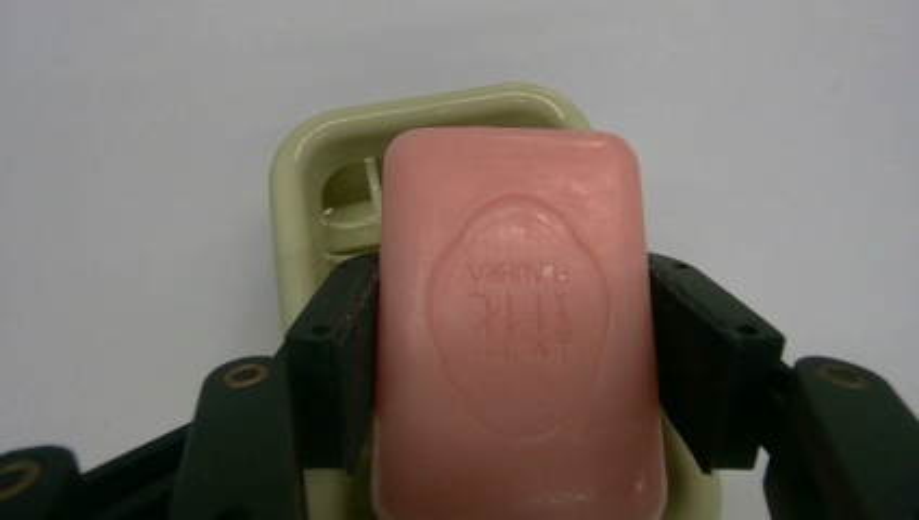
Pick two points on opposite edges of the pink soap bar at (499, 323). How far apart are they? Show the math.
Real span ≈ 4.8 cm
Opposite edges: (380, 323), (651, 323)
Apparent span = 651 - 380 = 271 px
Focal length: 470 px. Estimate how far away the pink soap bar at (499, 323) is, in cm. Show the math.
Distance = focal length × real span / apparent span = 470 × 4.8 / 271 = 8.3 cm
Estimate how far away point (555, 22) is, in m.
0.177
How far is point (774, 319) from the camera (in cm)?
14.2
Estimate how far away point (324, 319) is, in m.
0.072
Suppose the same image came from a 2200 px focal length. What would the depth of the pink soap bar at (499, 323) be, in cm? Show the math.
Distance = focal length × real span / apparent span = 2200 × 4.8 / 271 = 39.0 cm
